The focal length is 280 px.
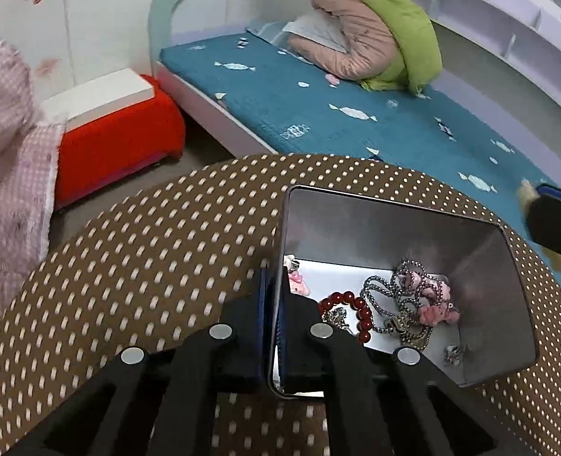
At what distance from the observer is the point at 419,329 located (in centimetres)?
16.0

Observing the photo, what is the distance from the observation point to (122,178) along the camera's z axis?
108.3cm

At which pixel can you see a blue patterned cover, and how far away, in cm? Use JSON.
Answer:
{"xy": [338, 111], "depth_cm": 87.9}

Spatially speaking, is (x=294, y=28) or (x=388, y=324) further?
(x=294, y=28)

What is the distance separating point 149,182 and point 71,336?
109.8 centimetres

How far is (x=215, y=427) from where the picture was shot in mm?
117

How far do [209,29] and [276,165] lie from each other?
4.334 ft

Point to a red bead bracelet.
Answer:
(358, 306)

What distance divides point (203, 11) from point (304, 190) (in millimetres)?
1383

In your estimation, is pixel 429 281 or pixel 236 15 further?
pixel 236 15

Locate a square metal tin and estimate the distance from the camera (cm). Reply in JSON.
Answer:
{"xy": [495, 277], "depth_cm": 13.8}

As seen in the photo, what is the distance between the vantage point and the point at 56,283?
141 mm

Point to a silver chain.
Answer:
(398,309)

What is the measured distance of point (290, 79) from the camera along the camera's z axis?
3.210 ft

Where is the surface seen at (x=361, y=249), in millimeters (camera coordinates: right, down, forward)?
(50, 14, 169)

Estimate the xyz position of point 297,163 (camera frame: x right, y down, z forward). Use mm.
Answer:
(15, -57, 246)

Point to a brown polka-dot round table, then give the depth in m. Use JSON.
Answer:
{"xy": [131, 277], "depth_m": 0.159}

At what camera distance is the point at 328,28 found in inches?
39.94

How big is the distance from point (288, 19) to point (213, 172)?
1.655 m

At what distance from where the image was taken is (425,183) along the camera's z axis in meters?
0.260

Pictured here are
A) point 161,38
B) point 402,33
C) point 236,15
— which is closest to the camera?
point 402,33

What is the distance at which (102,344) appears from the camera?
0.424 ft
